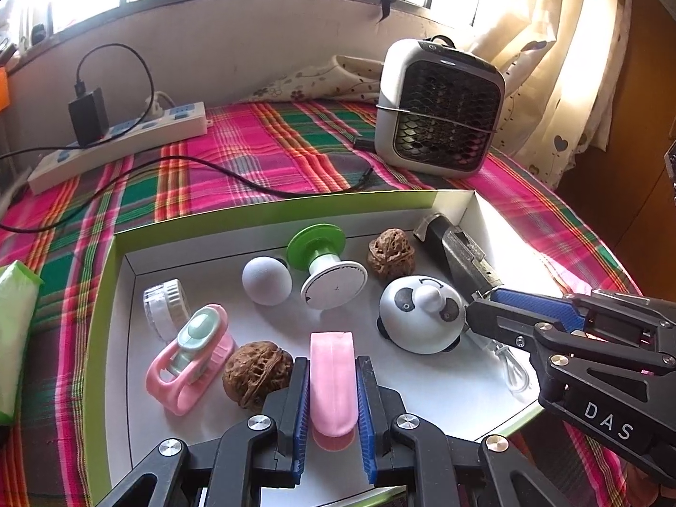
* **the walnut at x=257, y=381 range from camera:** 0.102 m
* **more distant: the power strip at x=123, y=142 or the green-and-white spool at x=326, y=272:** The power strip
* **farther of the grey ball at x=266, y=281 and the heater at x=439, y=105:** The heater
